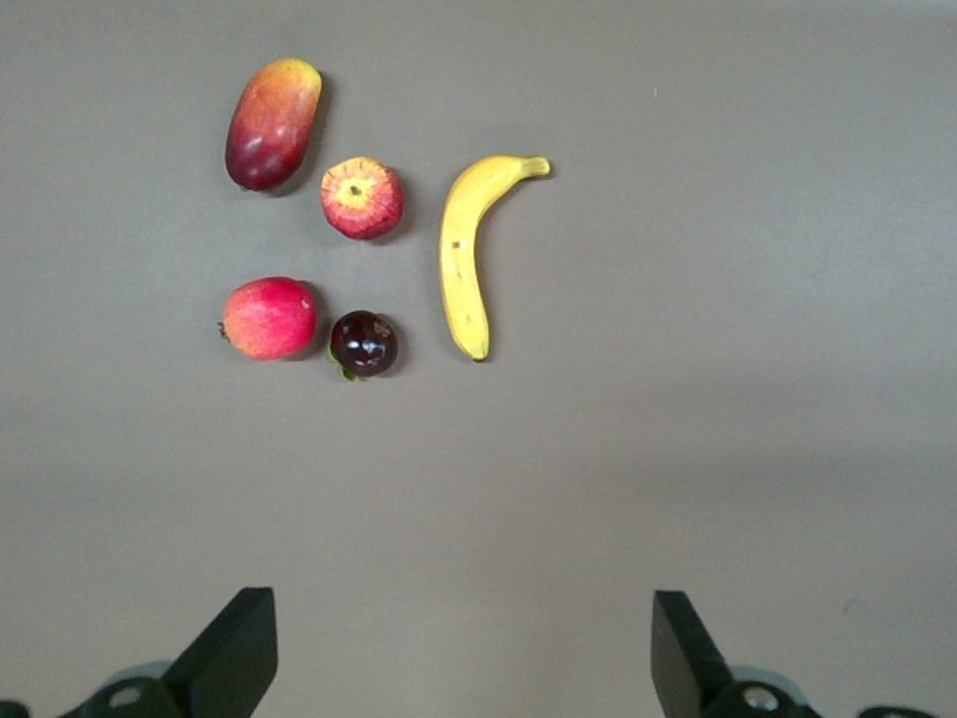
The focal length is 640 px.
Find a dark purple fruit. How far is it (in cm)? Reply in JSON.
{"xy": [363, 345], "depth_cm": 56.4}
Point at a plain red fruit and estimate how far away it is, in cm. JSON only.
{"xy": [269, 324], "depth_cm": 55.2}
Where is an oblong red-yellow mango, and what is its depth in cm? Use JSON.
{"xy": [273, 119], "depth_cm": 54.5}
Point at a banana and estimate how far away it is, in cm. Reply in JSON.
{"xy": [492, 175], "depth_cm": 56.1}
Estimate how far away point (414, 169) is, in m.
0.60
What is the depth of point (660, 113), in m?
0.58
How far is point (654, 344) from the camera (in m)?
0.60
